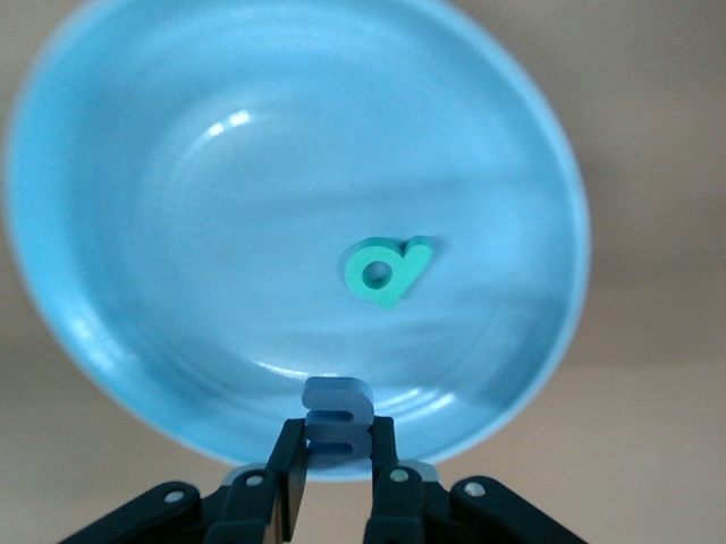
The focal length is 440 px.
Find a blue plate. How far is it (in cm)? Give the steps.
Position in the image: (208, 150)
Edges: (10, 231), (587, 231)
Size in the image = 587 - 10 = 577 px
Actual size ≈ 19.2 cm
Depth = focal length · actual size / size in the image = 440 · 19.2 / 577 = 14.6 cm
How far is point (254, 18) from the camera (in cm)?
12.8
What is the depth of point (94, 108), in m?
0.136
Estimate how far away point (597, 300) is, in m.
0.176
